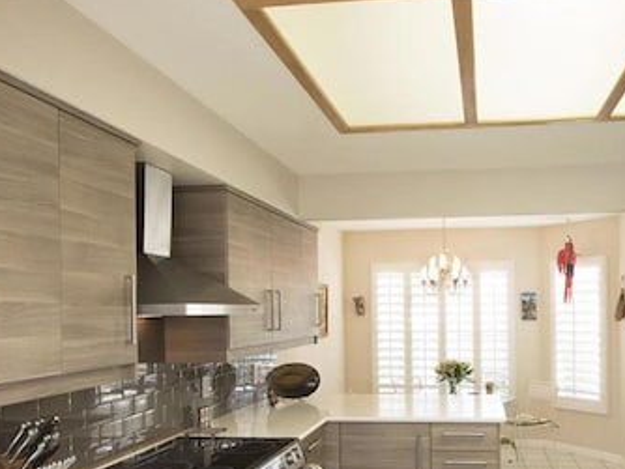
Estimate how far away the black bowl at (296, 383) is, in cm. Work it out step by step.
Edge pixels: (265, 380), (320, 380)
Real size ≈ 36.9 cm
Size in the image = 320 − 265 = 55 px
Focal length ≈ 620 px
Depth = focal length × real size / size in the image = 620 × 36.9 / 55 = 416.0 cm
